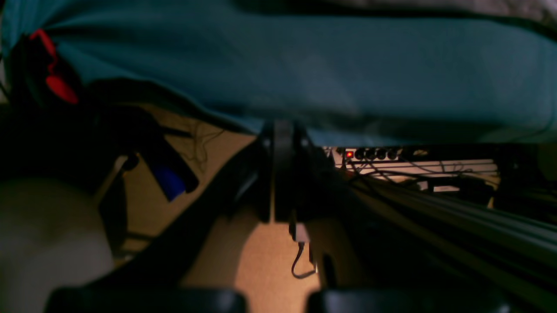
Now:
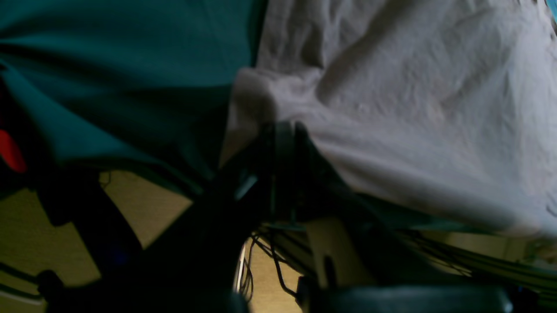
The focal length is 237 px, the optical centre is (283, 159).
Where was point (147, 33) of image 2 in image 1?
out of view
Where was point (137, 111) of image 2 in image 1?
[142, 58]
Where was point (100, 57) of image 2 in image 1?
[112, 23]
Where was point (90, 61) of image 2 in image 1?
[106, 28]
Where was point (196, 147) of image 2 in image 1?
[190, 79]
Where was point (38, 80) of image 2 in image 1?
[80, 50]
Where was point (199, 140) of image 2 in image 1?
[191, 72]
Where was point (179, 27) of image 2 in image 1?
out of view
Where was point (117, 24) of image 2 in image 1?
out of view
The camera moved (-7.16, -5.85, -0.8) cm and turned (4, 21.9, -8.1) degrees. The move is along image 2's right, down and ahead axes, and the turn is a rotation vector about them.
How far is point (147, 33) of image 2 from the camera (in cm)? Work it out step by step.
Match in image 1: out of view, so can't triangulate
Depth: about 15.1 cm
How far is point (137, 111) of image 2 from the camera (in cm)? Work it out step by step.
Match in image 1: (142, 58)
Lens distortion: small
With the camera's turn undone = (142, 58) rotated by (-4, -21.9, 8.1) degrees = (7, 10)
Disparity in x = 7 - 137 = -130 px
Pixels from centre = 7 - 283 = -276 px
Depth = (focal length * move right - pixels from centre * move ahead) / disparity = (237 * (-7.16) - (-276) * (-0.8)) / (-130) = (-1696.92 - 220.8) / (-130) = -1917.72 / (-130) = 14.8 cm
